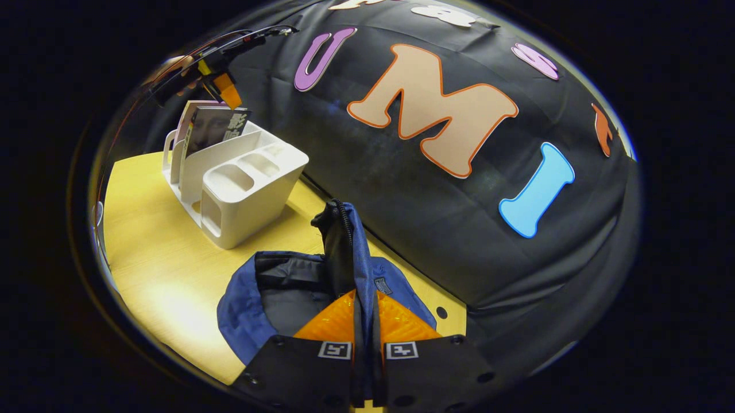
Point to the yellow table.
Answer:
(155, 252)

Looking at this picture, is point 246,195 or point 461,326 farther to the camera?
point 461,326

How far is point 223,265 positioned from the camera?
0.25 metres

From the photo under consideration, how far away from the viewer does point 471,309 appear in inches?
21.98

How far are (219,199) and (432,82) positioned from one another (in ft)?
1.67

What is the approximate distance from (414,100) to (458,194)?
287 millimetres

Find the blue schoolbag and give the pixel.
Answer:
[247,309]

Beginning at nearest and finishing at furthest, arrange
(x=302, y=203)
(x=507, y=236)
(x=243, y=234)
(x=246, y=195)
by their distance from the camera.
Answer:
(x=246, y=195) → (x=243, y=234) → (x=507, y=236) → (x=302, y=203)

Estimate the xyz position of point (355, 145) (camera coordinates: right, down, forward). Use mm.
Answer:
(-35, -210, 492)

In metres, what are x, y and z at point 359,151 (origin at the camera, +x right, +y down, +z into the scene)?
(-0.026, -0.192, 0.499)

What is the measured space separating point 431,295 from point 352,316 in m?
0.55

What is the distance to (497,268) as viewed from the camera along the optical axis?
0.45m

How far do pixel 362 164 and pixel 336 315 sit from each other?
476mm

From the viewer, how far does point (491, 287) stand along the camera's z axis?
0.48m

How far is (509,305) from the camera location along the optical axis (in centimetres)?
43.5

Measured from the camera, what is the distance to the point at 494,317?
46.7cm

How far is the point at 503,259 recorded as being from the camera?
0.43m

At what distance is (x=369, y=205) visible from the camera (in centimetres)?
56.3

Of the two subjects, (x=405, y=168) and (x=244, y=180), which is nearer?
(x=244, y=180)
